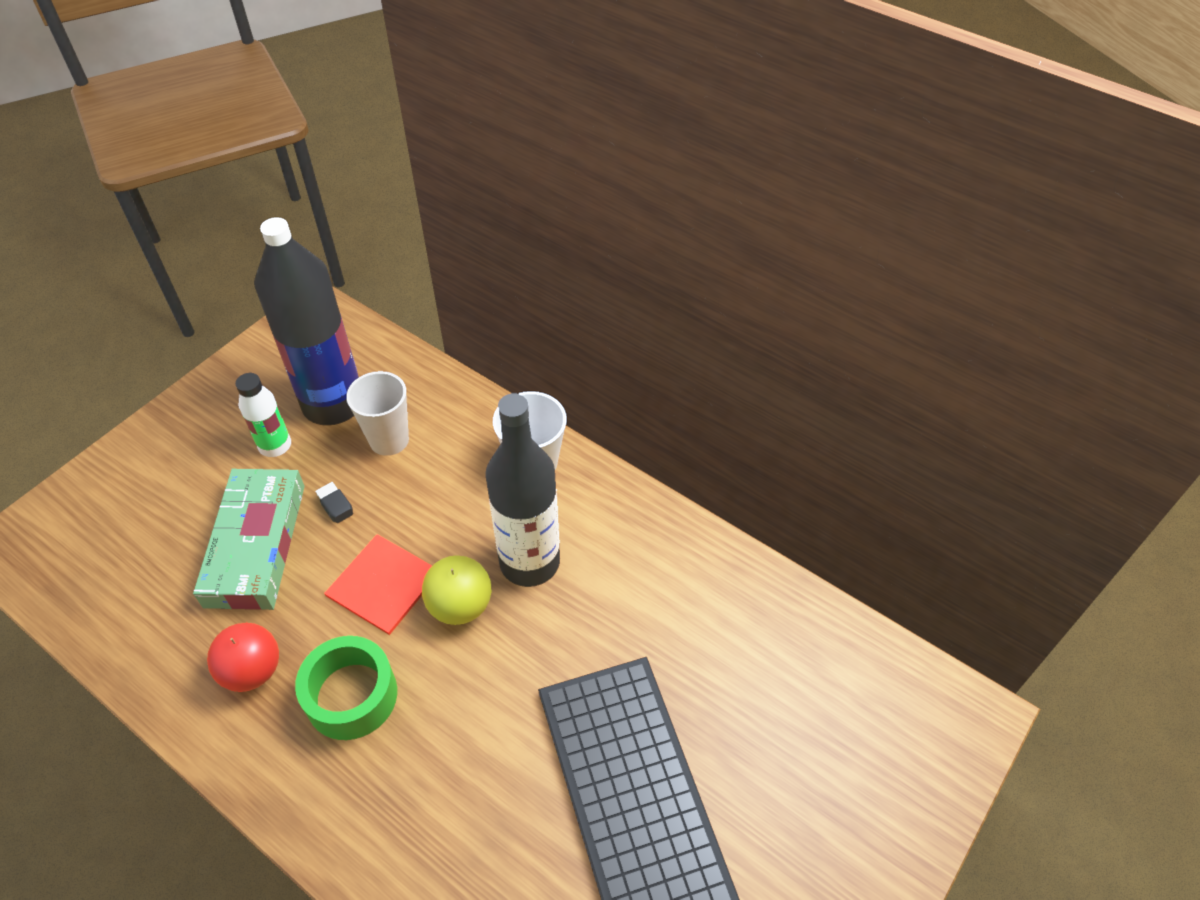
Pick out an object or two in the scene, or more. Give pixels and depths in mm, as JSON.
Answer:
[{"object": "bottle", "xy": [523, 499], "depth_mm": 1045}]

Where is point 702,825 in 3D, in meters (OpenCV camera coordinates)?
(0.106, 0.387, 1.010)

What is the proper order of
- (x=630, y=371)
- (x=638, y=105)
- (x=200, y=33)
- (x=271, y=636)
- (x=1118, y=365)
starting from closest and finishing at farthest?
(x=1118, y=365) → (x=271, y=636) → (x=638, y=105) → (x=630, y=371) → (x=200, y=33)

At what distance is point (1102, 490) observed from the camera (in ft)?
3.775

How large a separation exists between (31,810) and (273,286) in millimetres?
1146

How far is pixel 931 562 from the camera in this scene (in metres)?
1.435

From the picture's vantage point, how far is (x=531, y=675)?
3.688ft

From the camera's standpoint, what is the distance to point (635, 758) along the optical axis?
3.441ft

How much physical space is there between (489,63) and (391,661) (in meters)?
0.794

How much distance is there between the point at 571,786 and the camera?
1034 millimetres

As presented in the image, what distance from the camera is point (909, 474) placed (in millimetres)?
1339

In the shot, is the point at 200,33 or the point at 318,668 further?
the point at 200,33

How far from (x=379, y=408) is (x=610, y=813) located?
610 mm

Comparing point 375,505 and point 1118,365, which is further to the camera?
point 375,505

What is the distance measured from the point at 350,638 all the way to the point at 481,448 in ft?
1.086

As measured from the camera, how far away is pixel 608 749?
1055 mm

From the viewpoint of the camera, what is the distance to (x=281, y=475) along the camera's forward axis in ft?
4.093

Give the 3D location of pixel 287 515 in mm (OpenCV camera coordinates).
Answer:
(-388, 81, 1216)
